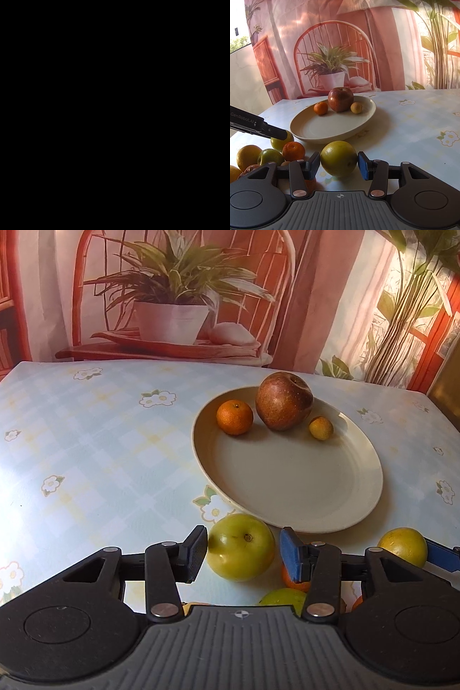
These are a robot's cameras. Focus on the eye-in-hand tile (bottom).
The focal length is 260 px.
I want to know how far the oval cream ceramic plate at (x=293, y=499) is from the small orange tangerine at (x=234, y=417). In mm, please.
approx. 98 millimeters
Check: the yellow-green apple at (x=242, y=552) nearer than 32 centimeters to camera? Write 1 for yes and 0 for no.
1
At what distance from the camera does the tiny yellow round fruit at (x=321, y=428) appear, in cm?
approx. 28.1 centimeters
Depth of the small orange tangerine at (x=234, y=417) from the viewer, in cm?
approx. 25.9 centimeters
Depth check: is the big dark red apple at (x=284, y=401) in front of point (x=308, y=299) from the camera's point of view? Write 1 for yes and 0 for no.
1
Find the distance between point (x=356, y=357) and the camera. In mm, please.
approx. 538 millimeters
